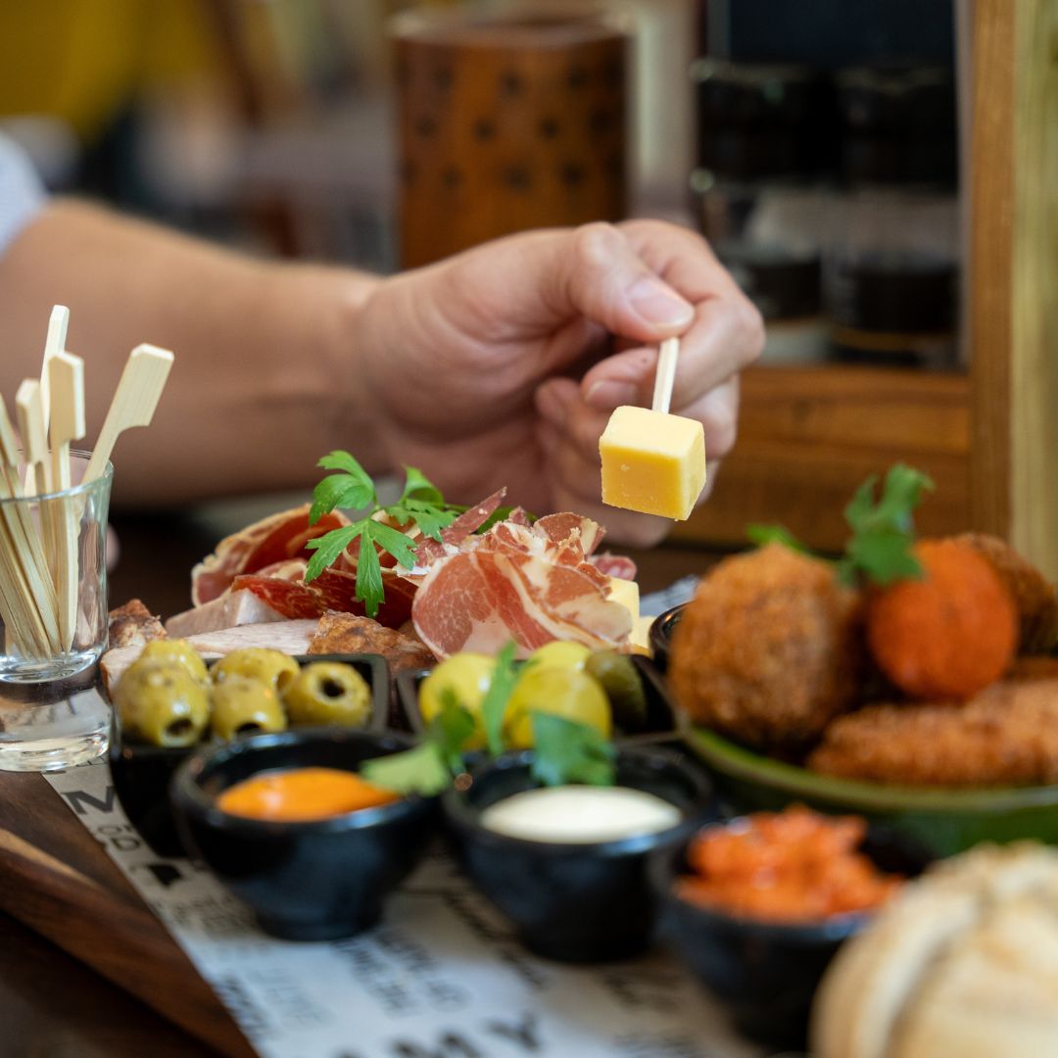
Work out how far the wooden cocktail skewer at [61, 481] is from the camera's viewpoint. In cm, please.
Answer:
I'd say 65.1 centimeters.
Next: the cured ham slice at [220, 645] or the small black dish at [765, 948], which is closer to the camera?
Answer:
The small black dish is closest.
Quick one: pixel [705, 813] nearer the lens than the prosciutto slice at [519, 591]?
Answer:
Yes
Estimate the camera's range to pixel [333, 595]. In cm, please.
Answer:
72.6 centimeters from the camera.
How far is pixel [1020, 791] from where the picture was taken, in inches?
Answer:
I'd say 21.3 inches.
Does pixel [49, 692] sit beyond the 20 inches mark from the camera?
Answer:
Yes
